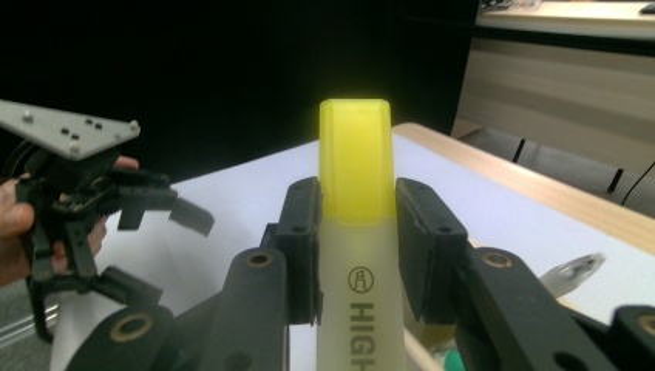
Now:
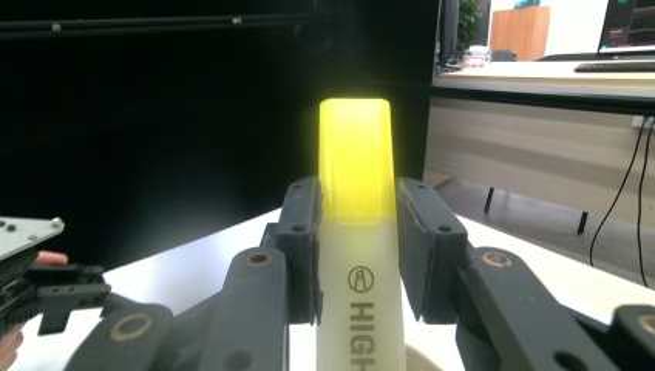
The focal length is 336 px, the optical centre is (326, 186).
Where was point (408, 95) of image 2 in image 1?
[447, 34]
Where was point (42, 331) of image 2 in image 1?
[121, 227]
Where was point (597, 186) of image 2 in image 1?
[640, 143]
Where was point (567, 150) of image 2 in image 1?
[614, 103]
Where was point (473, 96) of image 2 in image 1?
[519, 38]
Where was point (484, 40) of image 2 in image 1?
out of view
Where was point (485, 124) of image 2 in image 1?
[527, 71]
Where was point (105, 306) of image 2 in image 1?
[174, 210]
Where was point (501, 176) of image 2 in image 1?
[536, 128]
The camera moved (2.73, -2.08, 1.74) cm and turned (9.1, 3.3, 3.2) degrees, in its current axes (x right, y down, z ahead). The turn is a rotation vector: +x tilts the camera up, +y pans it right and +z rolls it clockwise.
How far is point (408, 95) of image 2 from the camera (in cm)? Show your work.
In image 1: (447, 34)
Lens distortion: small
Without the rotation = (447, 34) rotated by (-9.1, -3.3, -3.2) degrees = (413, 91)
Disparity in x = 413 − 408 = 5 px, too small to triangulate
Depth by eye ≈ 126.7 cm
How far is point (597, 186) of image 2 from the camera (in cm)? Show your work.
In image 1: (640, 143)
Lens distortion: small
Without the rotation = (640, 143) rotated by (-9.1, -3.3, -3.2) degrees = (601, 182)
Disparity in x = 601 − 597 = 4 px, too small to triangulate
Depth by eye ≈ 119.9 cm
